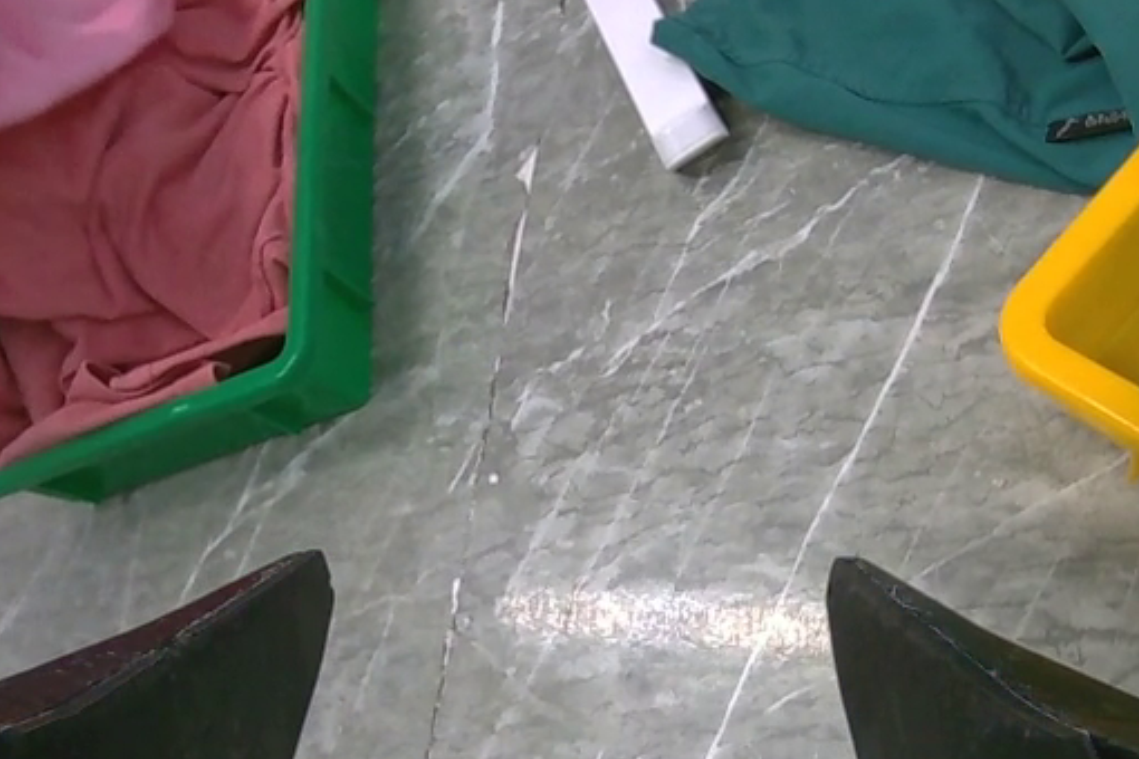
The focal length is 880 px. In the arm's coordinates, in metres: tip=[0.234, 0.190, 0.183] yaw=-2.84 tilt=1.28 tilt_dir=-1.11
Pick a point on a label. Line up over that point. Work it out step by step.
Label: at (1095, 123)
Spot straight below the gripper: (833, 692)
Gap right in the image ~ 0.111 m
Gap up in the image ~ 0.185 m
Image right, in the arm's axes = (cos(yaw), sin(yaw)) = (cos(-2.84), sin(-2.84)) = (-0.955, -0.297)
Image up, in the arm's axes = (-sin(yaw), cos(yaw)) = (0.297, -0.955)
Move = gap right * image right + gap up * image up = 0.111 * (-0.955, -0.297) + 0.185 * (0.297, -0.955) = (-0.051, -0.210) m
Goal = tip + move = (0.234, 0.190) + (-0.051, -0.210) = (0.183, -0.020) m
Distance to move = sqrt((-0.051)**2 + (-0.210)**2) = 0.216 m
Lined up before moving (within 0.02 m)? 0.216 >= 0.02, so no
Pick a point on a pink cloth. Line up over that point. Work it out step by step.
Pink cloth: at (103, 239)
Spot straight below the gripper: (833, 692)
Gap right in the image ~ -0.341 m
Gap up in the image ~ 0.239 m
Image right, in the arm's axes = (cos(yaw), sin(yaw)) = (cos(-2.84), sin(-2.84)) = (-0.955, -0.297)
Image up, in the arm's axes = (-sin(yaw), cos(yaw)) = (0.297, -0.955)
Move = gap right * image right + gap up * image up = -0.341 * (-0.955, -0.297) + 0.239 * (0.297, -0.955) = (0.397, -0.127) m
Goal = tip + move = (0.234, 0.190) + (0.397, -0.127) = (0.631, 0.063) m
Distance to move = sqrt(0.397**2 + (-0.127)**2) = 0.417 m
Lined up before moving (within 0.02 m)? 0.417 >= 0.02, so no
